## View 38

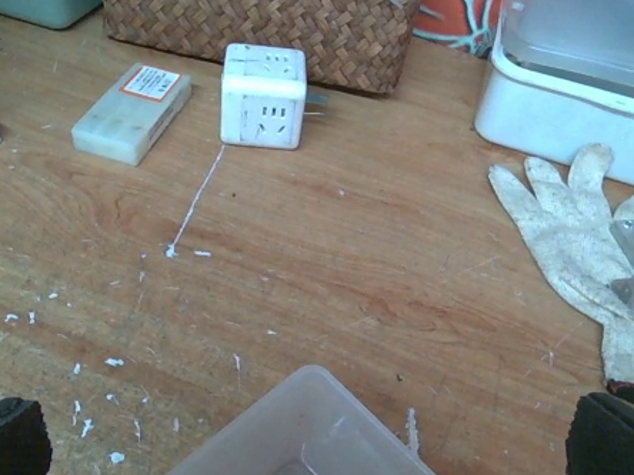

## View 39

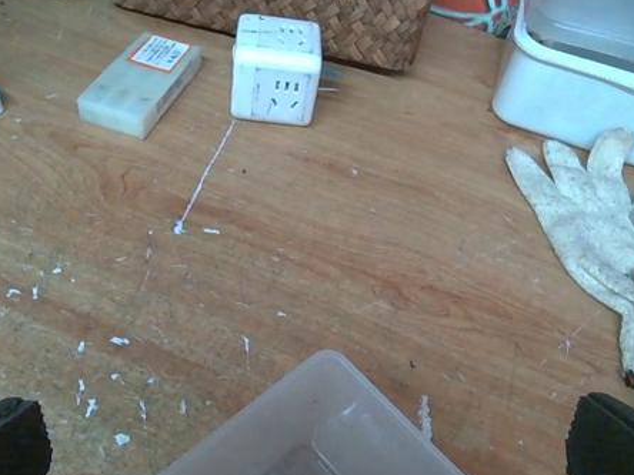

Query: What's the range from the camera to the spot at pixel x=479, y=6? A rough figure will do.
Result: about 57 cm
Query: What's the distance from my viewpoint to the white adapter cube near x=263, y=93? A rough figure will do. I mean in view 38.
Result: about 37 cm
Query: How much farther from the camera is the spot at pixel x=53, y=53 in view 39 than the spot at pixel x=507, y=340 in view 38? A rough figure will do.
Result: 8 cm
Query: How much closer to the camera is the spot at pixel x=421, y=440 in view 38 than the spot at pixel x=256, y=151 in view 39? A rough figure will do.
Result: 10 cm
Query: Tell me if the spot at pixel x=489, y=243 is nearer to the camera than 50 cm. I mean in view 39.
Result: yes
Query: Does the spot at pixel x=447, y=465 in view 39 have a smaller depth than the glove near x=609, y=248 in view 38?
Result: yes
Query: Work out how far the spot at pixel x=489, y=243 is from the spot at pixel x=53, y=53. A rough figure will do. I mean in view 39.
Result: about 34 cm
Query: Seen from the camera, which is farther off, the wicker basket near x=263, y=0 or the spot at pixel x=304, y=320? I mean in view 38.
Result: the wicker basket near x=263, y=0
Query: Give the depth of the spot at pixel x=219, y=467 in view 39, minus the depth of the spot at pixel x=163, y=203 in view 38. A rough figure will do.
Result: -17 cm
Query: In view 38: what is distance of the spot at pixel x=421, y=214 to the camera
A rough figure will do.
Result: about 39 cm
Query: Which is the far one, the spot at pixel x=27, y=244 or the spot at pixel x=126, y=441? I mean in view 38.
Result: the spot at pixel x=27, y=244
